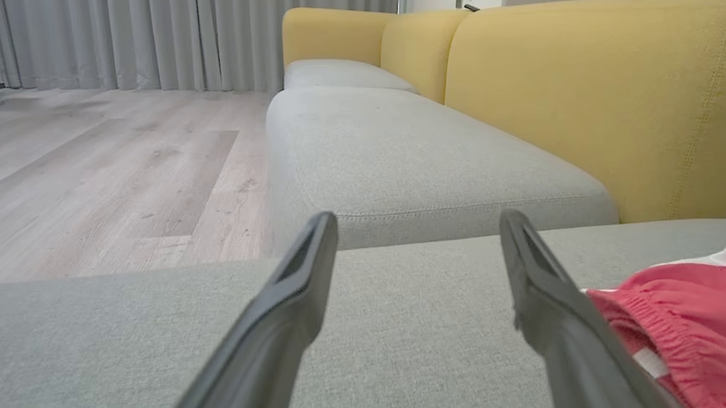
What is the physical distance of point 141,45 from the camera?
3.292 meters

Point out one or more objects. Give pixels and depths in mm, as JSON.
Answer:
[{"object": "yellow backrest", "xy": [632, 98], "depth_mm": 682}]

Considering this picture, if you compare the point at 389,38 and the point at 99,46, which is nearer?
the point at 389,38

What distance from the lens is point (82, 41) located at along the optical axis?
3.211 metres

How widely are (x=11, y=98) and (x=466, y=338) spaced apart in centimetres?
366.5

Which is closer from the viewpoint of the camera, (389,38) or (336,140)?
(336,140)

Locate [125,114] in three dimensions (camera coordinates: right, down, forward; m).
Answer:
(-1.402, -0.535, 2.583)

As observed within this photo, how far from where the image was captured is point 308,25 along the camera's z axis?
2679 mm

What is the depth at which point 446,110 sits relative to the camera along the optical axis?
3.775ft

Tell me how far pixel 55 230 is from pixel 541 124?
134.2 centimetres

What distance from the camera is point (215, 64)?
343.1 centimetres

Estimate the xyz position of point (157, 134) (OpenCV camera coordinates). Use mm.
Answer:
(-1028, -352, 2183)

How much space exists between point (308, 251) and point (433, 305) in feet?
0.748

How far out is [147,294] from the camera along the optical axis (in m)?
0.329

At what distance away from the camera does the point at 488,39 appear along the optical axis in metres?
1.247

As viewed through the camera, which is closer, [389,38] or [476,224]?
[476,224]

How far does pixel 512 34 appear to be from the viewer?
3.621 feet

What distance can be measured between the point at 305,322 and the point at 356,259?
30.2 cm
